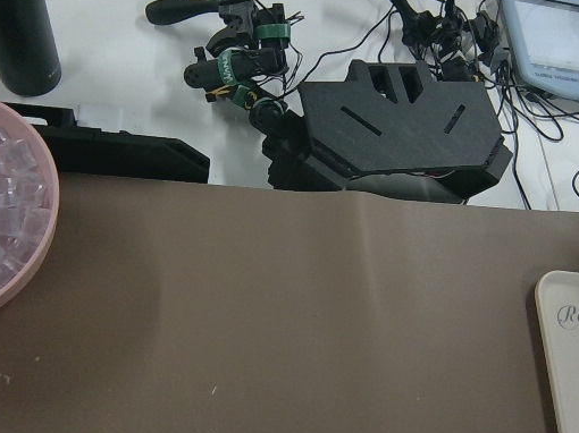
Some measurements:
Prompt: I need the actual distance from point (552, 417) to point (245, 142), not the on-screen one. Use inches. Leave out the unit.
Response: 18.5

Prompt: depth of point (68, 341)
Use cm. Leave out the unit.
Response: 44.6

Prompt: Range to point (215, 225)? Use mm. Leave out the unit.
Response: 520

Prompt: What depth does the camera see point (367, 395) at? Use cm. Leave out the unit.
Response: 48.4

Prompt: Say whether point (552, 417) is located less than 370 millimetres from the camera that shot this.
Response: no

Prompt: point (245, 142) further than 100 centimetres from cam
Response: no

